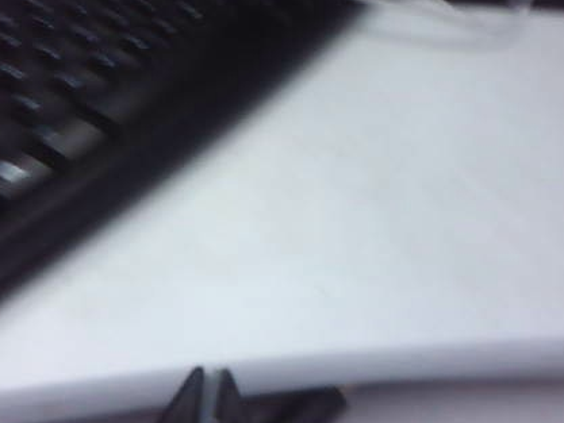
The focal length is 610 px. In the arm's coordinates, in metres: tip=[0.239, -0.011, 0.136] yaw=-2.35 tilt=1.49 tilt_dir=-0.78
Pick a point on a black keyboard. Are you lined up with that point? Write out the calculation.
Black keyboard: pixel (6, 110)
Spot straight below the gripper: below the image
Error right in the image: about -0.079 m
Error up in the image: about 0.116 m
Image right, in the arm's axes = (cos(yaw), sin(yaw)) = (cos(-2.35), sin(-2.35)) = (-0.703, -0.711)
Image up, in the arm's axes = (-sin(yaw), cos(yaw)) = (0.711, -0.703)
Move = error right * image right + error up * image up = -0.079 * (-0.703, -0.711) + 0.116 * (0.711, -0.703) = (0.138, -0.025) m
New position = tip + move = (0.239, -0.011) + (0.138, -0.025) = (0.377, -0.036) m
Distance to move = sqrt(0.138^2 + (-0.025)^2) = 0.140 m
Lined up (within 0.02 m)? 0.140 >= 0.02, so no
